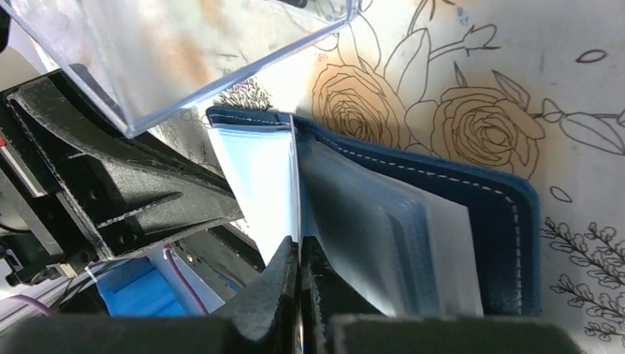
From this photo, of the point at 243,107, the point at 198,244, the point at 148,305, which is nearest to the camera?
the point at 243,107

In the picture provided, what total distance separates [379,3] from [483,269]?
74 millimetres

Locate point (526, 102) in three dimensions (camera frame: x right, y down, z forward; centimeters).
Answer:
(4.3, -1.5, 8.3)

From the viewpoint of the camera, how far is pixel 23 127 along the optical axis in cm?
19.0

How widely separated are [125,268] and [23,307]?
18.9 cm

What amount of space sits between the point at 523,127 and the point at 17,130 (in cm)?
21.1

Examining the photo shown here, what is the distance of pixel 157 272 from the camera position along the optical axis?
2.721 ft

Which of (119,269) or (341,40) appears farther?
(119,269)

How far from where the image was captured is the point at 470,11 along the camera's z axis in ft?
0.271

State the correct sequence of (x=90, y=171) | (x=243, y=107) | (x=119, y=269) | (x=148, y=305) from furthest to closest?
(x=119, y=269), (x=148, y=305), (x=90, y=171), (x=243, y=107)

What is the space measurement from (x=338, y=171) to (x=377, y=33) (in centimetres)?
4.4

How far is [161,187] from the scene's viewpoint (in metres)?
0.213

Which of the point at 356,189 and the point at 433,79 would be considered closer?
the point at 433,79

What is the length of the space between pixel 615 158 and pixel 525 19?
31mm

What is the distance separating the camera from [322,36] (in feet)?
0.384

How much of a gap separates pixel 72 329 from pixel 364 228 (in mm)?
102

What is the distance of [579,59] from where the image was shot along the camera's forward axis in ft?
0.237

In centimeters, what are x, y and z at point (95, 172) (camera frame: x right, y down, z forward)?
(-11.6, -0.2, 21.3)

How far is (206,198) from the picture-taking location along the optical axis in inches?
8.44

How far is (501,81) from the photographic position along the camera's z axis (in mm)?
85

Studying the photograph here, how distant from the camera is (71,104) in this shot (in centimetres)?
20.8

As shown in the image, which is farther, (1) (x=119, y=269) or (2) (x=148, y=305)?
(1) (x=119, y=269)

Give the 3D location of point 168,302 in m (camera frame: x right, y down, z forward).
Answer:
(-0.271, 0.235, 0.744)
